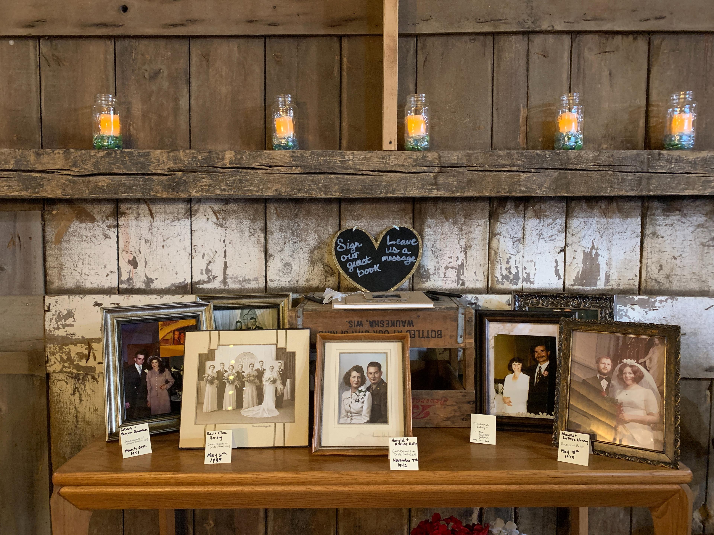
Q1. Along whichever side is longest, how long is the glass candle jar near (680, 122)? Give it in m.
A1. 0.17 m

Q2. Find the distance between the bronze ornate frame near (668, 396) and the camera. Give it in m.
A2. 1.32 m

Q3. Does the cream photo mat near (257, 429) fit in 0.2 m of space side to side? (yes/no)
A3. no

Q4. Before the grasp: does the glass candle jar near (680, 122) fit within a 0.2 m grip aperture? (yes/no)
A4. yes

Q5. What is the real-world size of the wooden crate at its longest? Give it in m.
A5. 0.49 m

